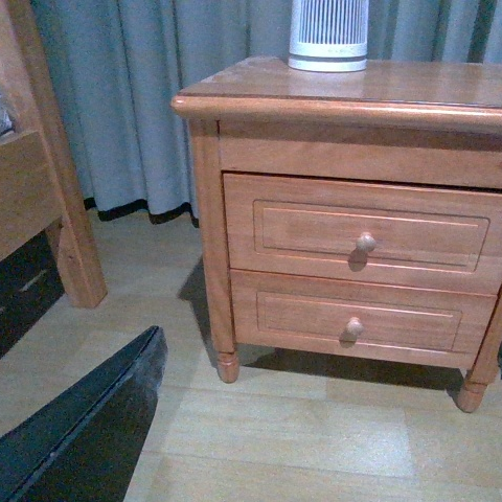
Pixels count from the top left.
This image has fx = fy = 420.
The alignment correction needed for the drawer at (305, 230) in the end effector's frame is 0.3 inches right and 6.1 inches down.
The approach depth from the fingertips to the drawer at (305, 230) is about 14.8 inches.
